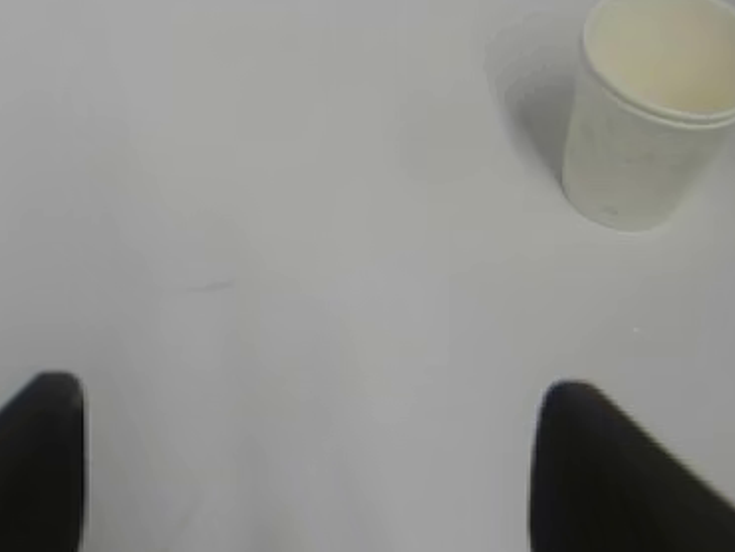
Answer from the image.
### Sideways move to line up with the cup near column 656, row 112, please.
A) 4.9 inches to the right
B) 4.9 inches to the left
A

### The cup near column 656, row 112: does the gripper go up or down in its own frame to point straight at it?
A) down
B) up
A

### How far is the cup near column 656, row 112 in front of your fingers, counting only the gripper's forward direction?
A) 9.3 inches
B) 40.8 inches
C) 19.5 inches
A

